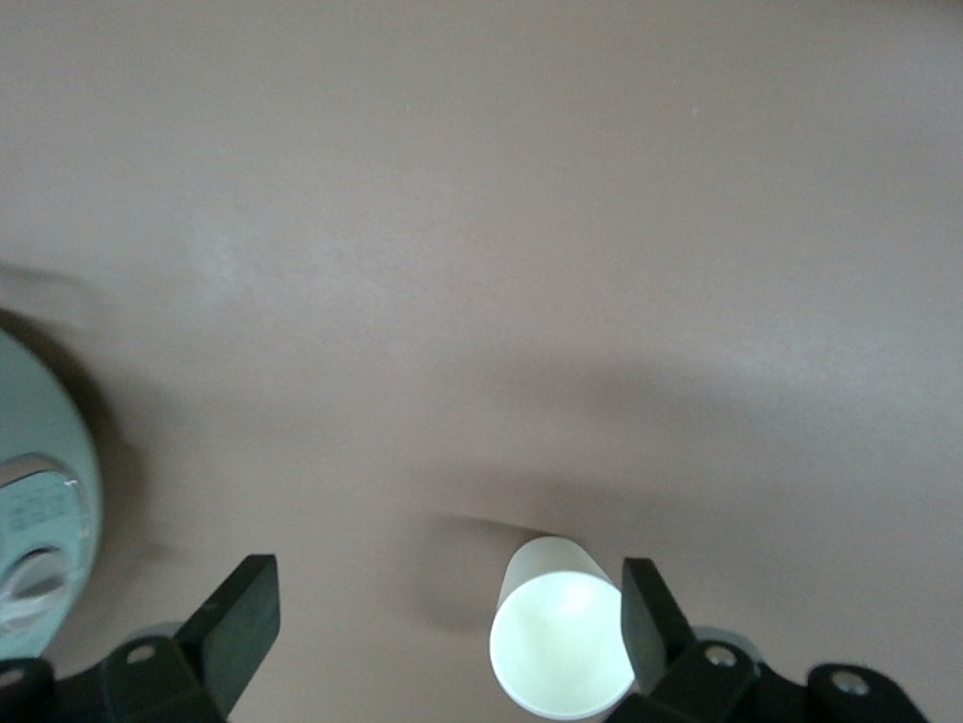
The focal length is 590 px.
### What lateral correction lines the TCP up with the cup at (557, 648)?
0.047 m right.

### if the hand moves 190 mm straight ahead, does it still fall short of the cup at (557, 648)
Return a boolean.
False

